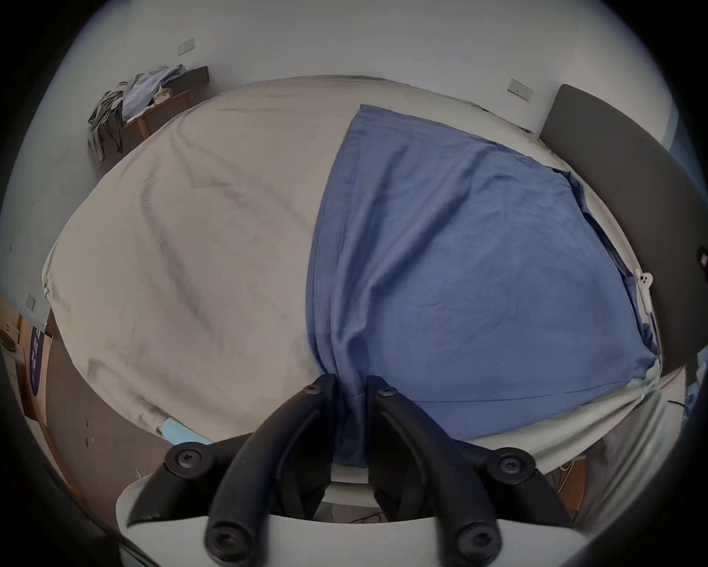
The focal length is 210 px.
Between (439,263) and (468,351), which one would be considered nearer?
(468,351)

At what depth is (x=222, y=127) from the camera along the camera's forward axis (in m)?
0.298

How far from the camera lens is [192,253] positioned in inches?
5.72

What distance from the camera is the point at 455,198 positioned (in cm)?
21.0

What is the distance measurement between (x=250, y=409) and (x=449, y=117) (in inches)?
28.45

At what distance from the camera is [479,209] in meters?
0.209

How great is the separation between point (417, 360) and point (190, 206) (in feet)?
0.864

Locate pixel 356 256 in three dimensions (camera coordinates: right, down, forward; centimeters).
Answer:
(0.2, -2.3, 17.2)

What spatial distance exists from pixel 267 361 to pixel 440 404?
12.0cm

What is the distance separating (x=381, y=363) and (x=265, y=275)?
0.334 feet

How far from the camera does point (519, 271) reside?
0.173 m

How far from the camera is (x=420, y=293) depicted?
0.526 ft

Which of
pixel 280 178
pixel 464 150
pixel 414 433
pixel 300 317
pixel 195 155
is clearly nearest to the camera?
pixel 414 433

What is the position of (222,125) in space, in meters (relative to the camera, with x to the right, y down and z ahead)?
(-0.282, -0.341, 0.305)

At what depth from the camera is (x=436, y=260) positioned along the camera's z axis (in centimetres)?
17.4

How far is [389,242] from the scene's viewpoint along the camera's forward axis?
18.1 centimetres

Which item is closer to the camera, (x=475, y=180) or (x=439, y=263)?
(x=439, y=263)

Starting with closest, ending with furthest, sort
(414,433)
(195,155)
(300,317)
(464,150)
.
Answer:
1. (414,433)
2. (300,317)
3. (195,155)
4. (464,150)

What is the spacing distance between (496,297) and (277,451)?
191 mm

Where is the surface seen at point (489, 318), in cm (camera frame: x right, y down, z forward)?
(11.4, 2.9, 15.2)

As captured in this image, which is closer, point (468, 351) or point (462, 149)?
point (468, 351)

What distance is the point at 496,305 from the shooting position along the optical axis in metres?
0.157

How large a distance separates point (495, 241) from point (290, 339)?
8.47 inches
